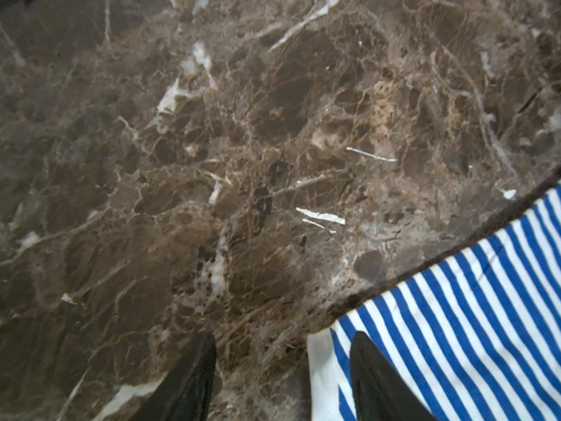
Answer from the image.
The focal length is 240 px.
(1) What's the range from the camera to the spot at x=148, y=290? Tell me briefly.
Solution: The spot at x=148, y=290 has a depth from the camera of 11.6 centimetres.
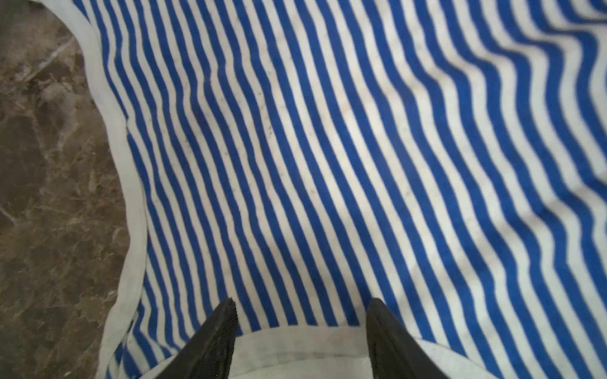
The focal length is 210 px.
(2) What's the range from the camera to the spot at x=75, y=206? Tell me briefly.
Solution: The spot at x=75, y=206 has a depth from the camera of 13.3 centimetres.
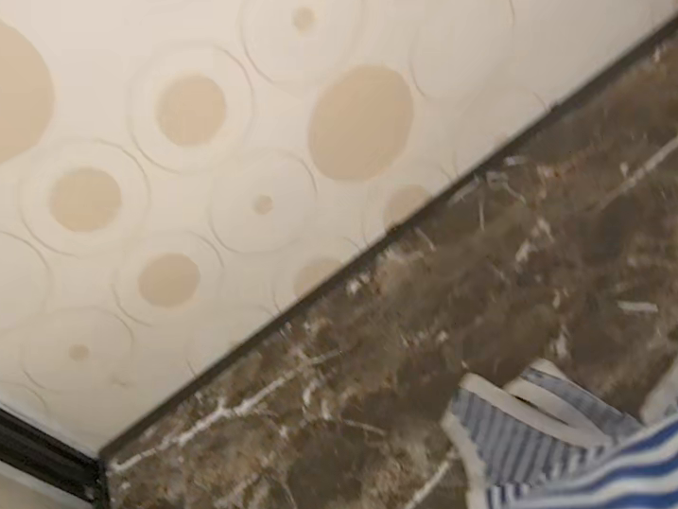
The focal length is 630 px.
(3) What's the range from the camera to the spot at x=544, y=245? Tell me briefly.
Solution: The spot at x=544, y=245 has a depth from the camera of 54.2 centimetres.
